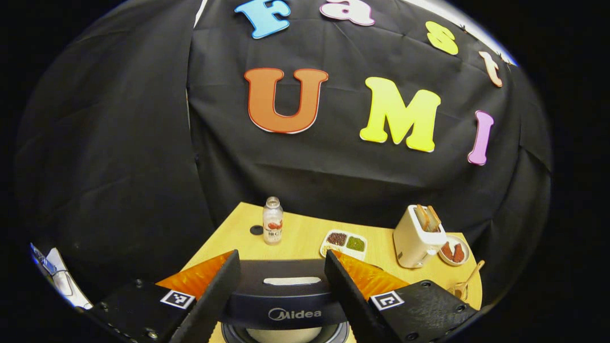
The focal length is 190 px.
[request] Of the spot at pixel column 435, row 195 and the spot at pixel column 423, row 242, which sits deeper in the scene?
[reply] spot at pixel column 435, row 195
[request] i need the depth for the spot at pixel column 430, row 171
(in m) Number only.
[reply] 0.638
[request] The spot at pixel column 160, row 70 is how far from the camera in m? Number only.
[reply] 0.407
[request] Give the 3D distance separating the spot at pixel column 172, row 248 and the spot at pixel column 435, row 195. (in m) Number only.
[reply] 1.306
